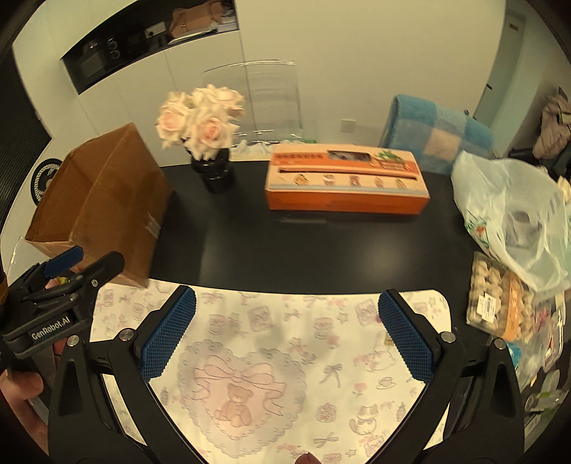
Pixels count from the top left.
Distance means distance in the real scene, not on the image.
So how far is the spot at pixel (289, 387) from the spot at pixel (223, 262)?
approx. 256 mm
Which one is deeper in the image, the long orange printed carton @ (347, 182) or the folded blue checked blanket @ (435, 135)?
the folded blue checked blanket
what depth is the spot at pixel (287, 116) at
approx. 1150 mm
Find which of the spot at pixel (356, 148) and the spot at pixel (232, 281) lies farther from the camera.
the spot at pixel (356, 148)
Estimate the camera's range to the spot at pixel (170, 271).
approx. 399 mm
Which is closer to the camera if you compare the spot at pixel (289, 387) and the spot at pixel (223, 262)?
the spot at pixel (289, 387)
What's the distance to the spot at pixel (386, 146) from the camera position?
approx. 648 mm
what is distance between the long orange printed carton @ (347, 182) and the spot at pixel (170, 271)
approx. 391 mm
